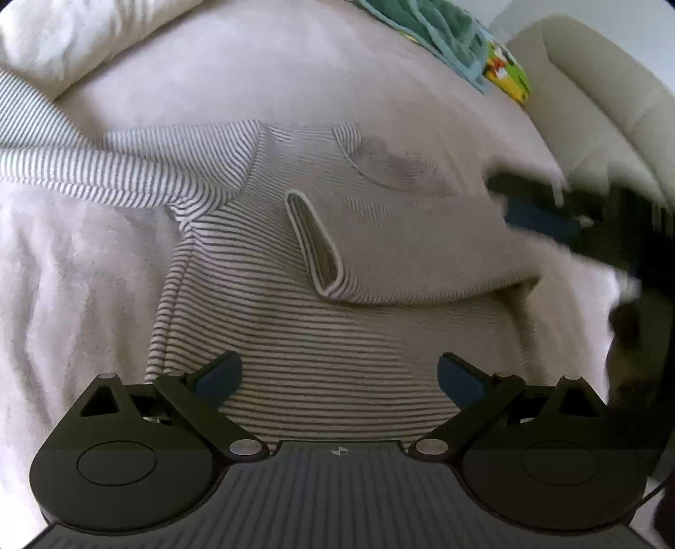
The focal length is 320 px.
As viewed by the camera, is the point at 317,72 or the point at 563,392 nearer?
the point at 563,392

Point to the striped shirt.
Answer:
[295,304]

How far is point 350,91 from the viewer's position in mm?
346

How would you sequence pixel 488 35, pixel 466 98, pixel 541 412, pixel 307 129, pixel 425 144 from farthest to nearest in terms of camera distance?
pixel 488 35 > pixel 466 98 > pixel 425 144 > pixel 307 129 > pixel 541 412

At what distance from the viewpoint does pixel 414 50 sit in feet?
1.866

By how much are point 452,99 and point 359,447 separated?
2.034ft

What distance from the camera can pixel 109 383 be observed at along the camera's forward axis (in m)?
0.074

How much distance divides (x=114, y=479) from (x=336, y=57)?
0.504 m

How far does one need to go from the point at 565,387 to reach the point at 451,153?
1.278ft

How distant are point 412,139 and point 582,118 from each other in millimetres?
843

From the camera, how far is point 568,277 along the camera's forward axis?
1.268 feet

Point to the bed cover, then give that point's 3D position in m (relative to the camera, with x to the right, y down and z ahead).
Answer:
[253, 76], at (-0.089, -0.219, 0.278)

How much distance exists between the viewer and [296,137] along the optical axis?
0.885 ft

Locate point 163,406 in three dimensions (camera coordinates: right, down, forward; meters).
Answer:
(-0.050, 0.036, 0.075)

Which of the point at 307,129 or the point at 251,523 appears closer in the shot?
the point at 251,523

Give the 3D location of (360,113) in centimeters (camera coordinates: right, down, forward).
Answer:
(2.9, -19.7, 33.3)

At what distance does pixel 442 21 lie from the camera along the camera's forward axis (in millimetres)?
612

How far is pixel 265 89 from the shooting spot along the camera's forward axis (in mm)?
278

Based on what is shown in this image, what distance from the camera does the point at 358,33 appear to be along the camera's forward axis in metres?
0.481
